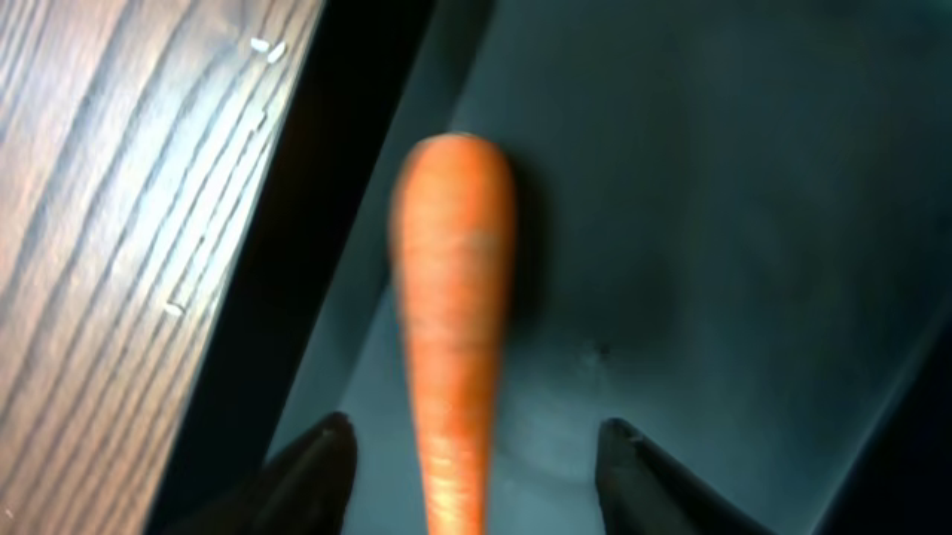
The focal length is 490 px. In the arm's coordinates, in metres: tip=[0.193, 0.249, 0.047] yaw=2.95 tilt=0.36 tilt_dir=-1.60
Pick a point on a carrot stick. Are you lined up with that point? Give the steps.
Carrot stick: pixel (454, 199)
Where the gripper would land: (480, 395)
Gap right in the image ≈ -0.007 m
Gap up in the image ≈ 0.048 m
Image right, in the arm's axes = (cos(yaw), sin(yaw)) = (cos(2.95), sin(2.95)) = (-0.982, 0.190)
Image up, in the arm's axes = (-sin(yaw), cos(yaw)) = (-0.190, -0.982)
Move = gap right × image right + gap up × image up = -0.007 × (-0.982, 0.190) + 0.048 × (-0.190, -0.982) = (-0.002, -0.048) m
Goal = tip + move = (0.193, 0.249) + (-0.002, -0.048) = (0.191, 0.201) m
Length of the move = √((-0.002)² + (-0.048)²) = 0.048 m
Lined up (within 0.02 m)? 0.048 ≥ 0.02, so no
